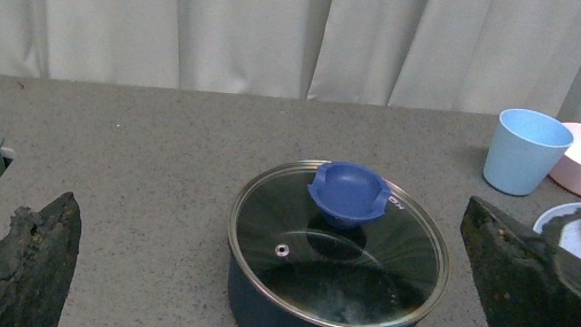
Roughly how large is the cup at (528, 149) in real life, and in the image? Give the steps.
Actual size ≈ 10.4 cm
Edges: (514, 194), (540, 113)
Apparent size = √((540 - 514)² + (194 - 113)²) = 85 px
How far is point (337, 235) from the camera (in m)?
0.359
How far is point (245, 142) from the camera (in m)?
0.604
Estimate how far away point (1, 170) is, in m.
0.573
